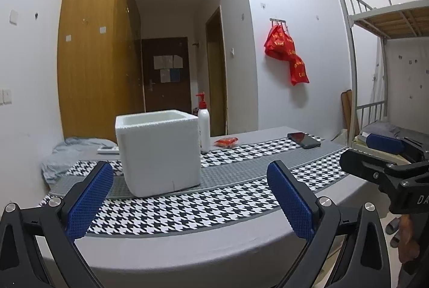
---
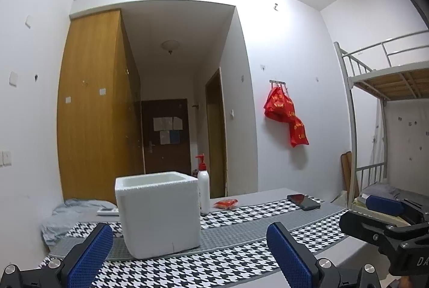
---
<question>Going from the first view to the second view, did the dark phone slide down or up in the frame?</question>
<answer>down</answer>
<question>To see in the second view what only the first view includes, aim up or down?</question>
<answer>down</answer>
